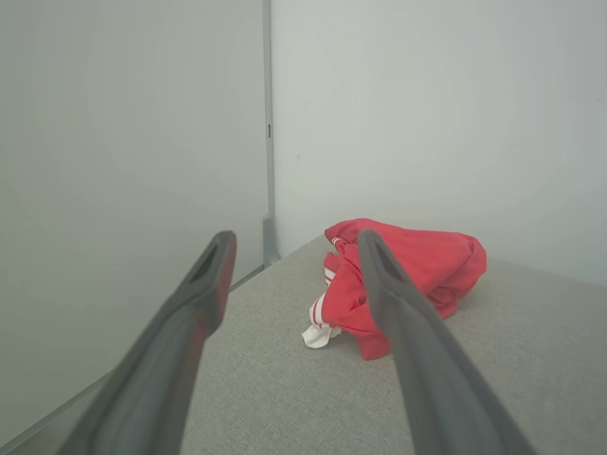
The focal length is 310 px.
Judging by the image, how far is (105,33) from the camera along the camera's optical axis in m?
0.484

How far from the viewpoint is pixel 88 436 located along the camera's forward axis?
5.4 cm

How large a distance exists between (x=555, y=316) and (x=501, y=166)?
0.370 metres

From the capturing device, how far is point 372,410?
0.257 meters

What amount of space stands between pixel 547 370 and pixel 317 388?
0.210 m

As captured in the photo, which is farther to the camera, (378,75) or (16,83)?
(378,75)

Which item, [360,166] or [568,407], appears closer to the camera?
[568,407]

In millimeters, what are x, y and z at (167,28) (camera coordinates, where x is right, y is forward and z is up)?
(-260, 566, 379)

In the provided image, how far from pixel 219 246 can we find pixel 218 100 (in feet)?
2.326

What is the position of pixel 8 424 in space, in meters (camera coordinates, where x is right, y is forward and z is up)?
(-0.505, 0.507, -0.338)

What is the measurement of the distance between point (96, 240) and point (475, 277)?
2.024 ft

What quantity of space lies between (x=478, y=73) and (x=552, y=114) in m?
0.154

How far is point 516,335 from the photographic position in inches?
12.33

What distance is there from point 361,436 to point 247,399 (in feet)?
0.334

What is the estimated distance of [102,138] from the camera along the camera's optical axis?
52.7cm

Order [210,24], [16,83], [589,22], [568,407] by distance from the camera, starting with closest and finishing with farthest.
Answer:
[568,407]
[16,83]
[589,22]
[210,24]

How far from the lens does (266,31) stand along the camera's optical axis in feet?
2.572

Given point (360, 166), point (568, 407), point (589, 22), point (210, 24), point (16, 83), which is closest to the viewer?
point (568, 407)

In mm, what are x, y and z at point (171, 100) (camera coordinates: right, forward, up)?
(-269, 614, 257)

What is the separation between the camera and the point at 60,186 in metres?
0.491

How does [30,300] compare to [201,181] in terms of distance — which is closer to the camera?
[30,300]

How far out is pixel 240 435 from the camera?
0.251 metres

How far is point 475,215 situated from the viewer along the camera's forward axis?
667 mm
